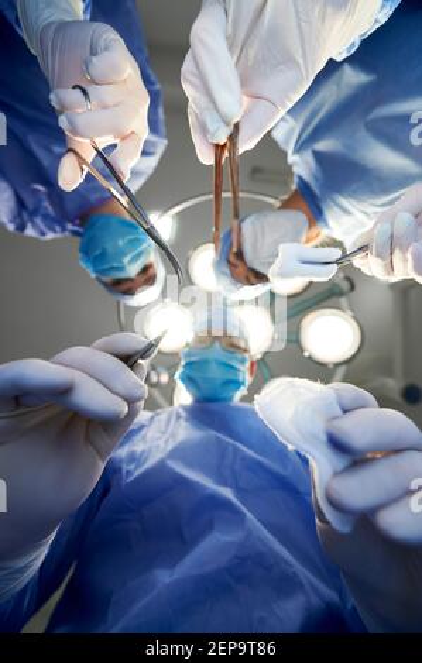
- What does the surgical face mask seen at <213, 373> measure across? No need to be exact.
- 6 inches
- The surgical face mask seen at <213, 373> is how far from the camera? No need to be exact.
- 60 inches
